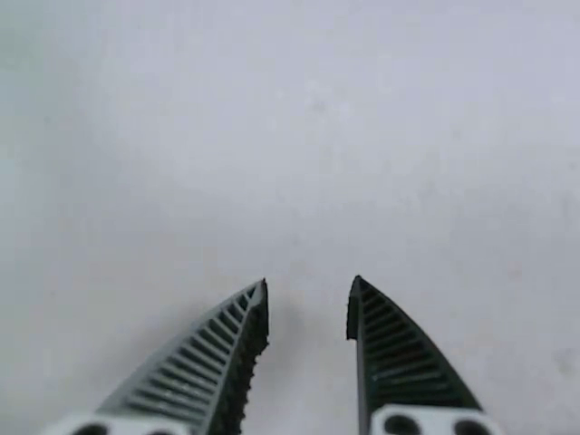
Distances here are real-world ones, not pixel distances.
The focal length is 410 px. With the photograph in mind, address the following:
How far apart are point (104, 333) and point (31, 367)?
27mm

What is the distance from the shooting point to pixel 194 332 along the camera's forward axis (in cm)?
10.0

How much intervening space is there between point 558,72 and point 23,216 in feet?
0.681

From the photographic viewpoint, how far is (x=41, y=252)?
0.145 metres

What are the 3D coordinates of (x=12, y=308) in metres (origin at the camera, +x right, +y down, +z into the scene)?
(-0.096, 0.031, 0.142)

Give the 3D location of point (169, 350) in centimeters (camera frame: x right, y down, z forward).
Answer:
(-2.8, 3.0, 9.5)

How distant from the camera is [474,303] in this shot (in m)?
0.146

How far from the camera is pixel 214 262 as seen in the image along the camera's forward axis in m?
0.146

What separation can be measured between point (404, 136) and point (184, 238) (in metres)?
0.090

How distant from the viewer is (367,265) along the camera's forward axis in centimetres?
14.7

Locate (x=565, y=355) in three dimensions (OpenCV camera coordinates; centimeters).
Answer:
(9.8, 4.8, 14.5)

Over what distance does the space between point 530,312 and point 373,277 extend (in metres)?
0.057

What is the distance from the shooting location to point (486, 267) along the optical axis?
148 millimetres

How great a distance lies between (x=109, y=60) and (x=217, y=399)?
131 millimetres

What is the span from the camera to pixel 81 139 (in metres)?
0.151

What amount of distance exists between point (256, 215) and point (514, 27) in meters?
0.125

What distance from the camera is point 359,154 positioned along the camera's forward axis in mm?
153

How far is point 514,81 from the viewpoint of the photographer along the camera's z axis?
0.518 feet
